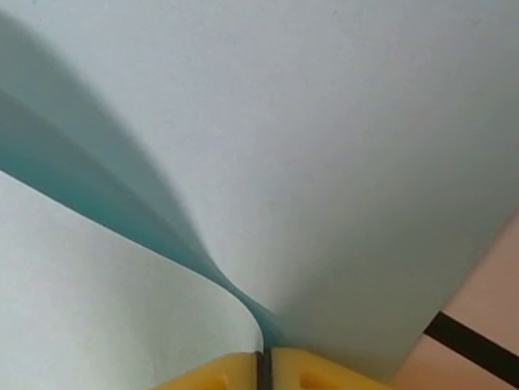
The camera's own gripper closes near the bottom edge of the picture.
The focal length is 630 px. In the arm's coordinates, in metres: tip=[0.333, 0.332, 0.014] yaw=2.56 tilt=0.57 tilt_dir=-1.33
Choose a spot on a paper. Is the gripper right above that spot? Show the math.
Paper: pixel (250, 41)
Where the gripper would land: (275, 378)
Gap right in the picture ≈ -0.002 m
Gap up in the picture ≈ 0.051 m
Picture right, in the arm's axes = (cos(yaw), sin(yaw)) = (cos(2.56), sin(2.56)) = (-0.836, 0.549)
Picture up, in the arm's axes = (-sin(yaw), cos(yaw)) = (-0.549, -0.836)
Move = gap right × picture right + gap up × picture up = -0.002 × (-0.836, 0.549) + 0.051 × (-0.549, -0.836) = (-0.026, -0.044) m
Goal = tip + move = (0.333, 0.332) + (-0.026, -0.044) = (0.307, 0.288) m
Distance to move = √((-0.026)² + (-0.044)²) = 0.051 m
Lined up (within 0.02 m)? 0.051 ≥ 0.02, so no
